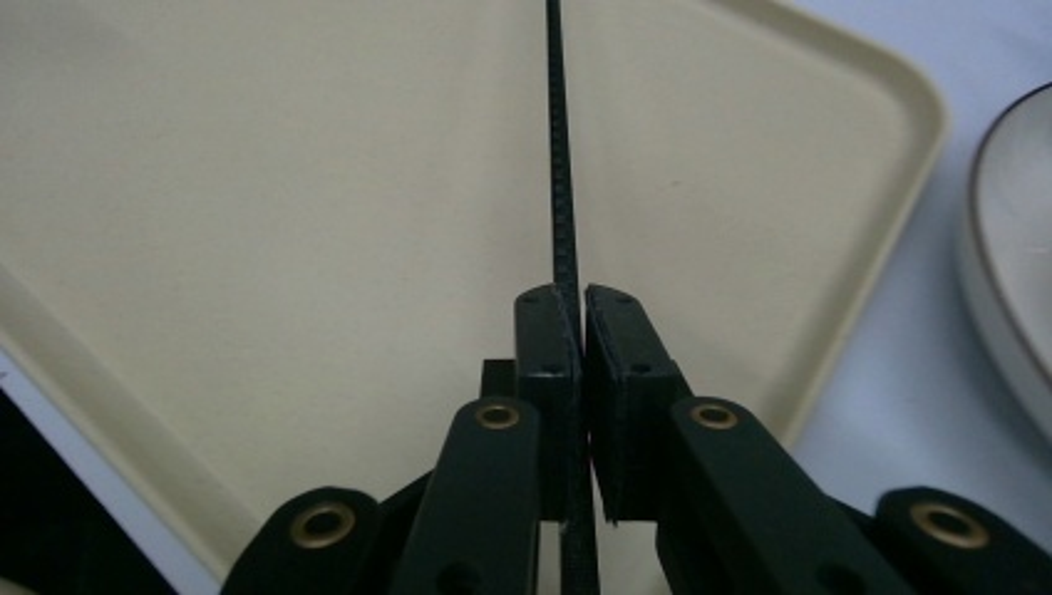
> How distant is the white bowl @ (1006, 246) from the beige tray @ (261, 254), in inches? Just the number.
8.5
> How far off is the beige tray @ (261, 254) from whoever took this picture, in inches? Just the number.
6.3
